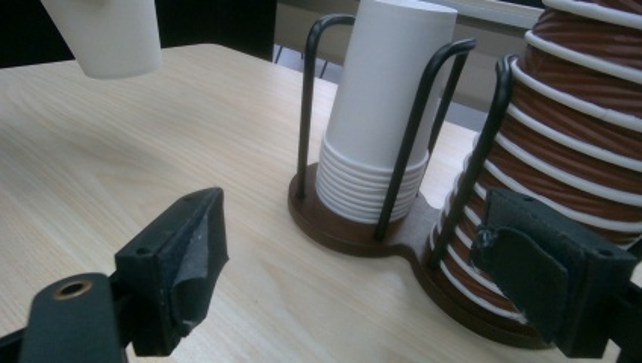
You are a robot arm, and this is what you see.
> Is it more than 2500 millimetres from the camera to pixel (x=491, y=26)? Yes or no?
No.
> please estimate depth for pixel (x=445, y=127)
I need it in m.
Approximately 0.428 metres.
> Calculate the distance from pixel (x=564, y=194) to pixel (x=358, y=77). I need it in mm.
Approximately 115 millimetres.
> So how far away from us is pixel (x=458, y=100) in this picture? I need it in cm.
Approximately 149.1 centimetres.
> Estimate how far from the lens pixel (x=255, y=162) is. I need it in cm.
Approximately 29.4 centimetres.
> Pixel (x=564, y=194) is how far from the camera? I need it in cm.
Approximately 13.6 centimetres.
